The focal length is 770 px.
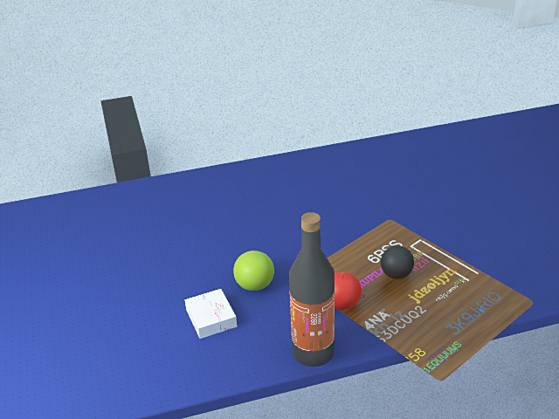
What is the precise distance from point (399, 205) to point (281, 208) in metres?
0.267

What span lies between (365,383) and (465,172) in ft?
2.247

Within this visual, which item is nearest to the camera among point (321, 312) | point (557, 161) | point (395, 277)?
point (321, 312)

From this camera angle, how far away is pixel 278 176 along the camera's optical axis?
1.854 m

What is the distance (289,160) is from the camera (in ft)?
6.271

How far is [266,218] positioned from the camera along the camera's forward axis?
1.721 m

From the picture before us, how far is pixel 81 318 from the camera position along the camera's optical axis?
149.0cm

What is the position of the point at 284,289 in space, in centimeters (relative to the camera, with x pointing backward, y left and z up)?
(-153.1, -1.0, -15.8)

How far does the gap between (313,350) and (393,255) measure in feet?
0.915

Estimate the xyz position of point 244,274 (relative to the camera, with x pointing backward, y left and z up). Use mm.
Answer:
(-1488, 68, -125)

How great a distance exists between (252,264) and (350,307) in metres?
0.205

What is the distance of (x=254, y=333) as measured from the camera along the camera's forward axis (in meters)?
1.438

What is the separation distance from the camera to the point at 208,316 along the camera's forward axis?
1.438m

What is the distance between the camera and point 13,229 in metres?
1.727

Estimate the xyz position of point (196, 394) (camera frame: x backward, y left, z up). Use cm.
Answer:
(-132.7, 14.2, -31.6)

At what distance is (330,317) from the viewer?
1.313 metres

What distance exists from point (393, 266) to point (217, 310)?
35.0cm

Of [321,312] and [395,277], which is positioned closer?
[321,312]

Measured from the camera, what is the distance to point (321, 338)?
4.350ft

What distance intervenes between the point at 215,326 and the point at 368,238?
407mm

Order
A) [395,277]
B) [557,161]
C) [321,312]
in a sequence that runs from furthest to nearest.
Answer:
[557,161] → [395,277] → [321,312]

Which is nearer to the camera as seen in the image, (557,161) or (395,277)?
(395,277)
